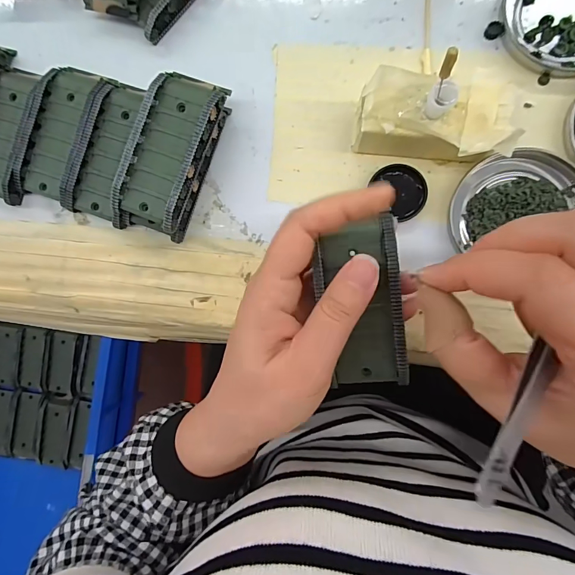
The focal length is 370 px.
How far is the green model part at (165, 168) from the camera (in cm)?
24.3
